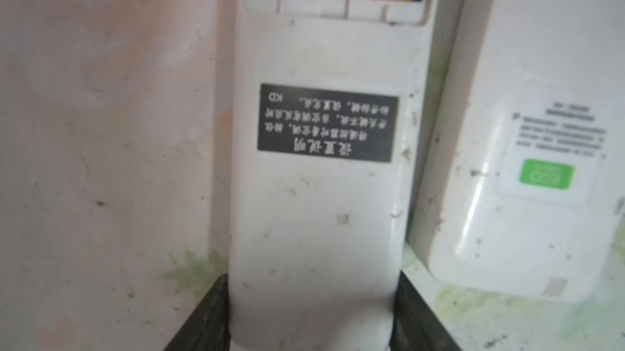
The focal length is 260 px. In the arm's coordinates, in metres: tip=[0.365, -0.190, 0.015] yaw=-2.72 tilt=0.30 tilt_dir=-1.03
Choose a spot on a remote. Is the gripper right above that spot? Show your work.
Remote: at (327, 198)
Spot straight below the gripper: (308, 291)
Offset right in the image ≈ 0.006 m
Offset up in the image ≈ 0.038 m
Image right, in the arm's axes = (cos(yaw), sin(yaw)) = (cos(-2.72), sin(-2.72)) = (-0.912, -0.409)
Image up, in the arm's axes = (-sin(yaw), cos(yaw)) = (0.409, -0.912)
Move = offset right × image right + offset up × image up = 0.006 × (-0.912, -0.409) + 0.038 × (0.409, -0.912) = (0.010, -0.037) m
New position = tip + move = (0.365, -0.190) + (0.010, -0.037) = (0.375, -0.227) m
Length of the move = √(0.010² + (-0.037)²) = 0.038 m
Lined up (within 0.02 m)? 0.038 ≥ 0.02, so no
